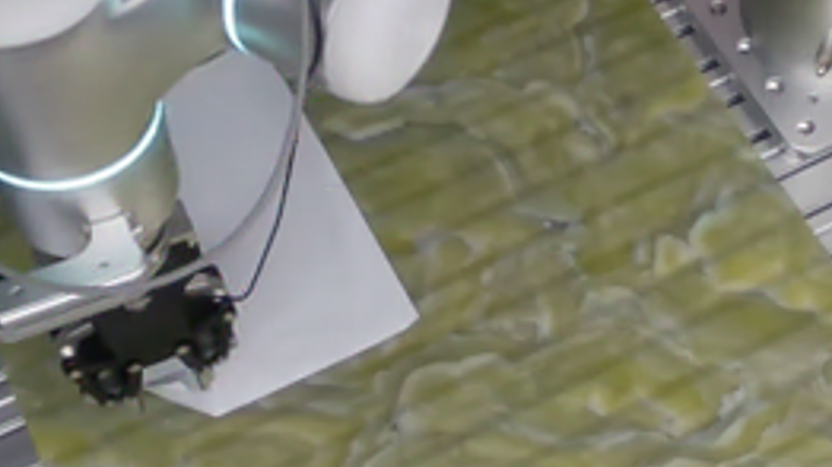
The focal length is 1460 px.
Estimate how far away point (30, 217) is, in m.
0.778
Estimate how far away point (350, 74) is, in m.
0.720
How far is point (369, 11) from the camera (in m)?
0.701
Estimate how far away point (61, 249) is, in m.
0.800
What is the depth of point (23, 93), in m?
0.683
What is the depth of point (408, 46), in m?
0.734
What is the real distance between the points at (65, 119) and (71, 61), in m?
0.037
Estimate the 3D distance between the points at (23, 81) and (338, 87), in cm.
14.9
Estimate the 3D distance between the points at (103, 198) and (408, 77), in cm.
17.3
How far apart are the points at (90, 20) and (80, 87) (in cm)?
3.8
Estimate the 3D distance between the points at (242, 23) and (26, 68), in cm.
11.1
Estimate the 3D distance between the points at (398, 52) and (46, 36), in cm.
16.8
